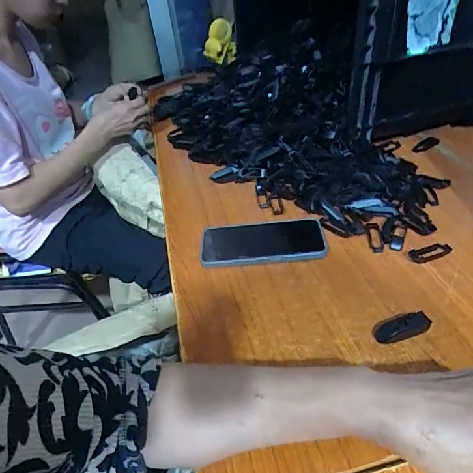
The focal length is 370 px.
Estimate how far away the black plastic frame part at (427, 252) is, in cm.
46.4
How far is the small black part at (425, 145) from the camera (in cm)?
68.3
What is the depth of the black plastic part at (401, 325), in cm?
38.2
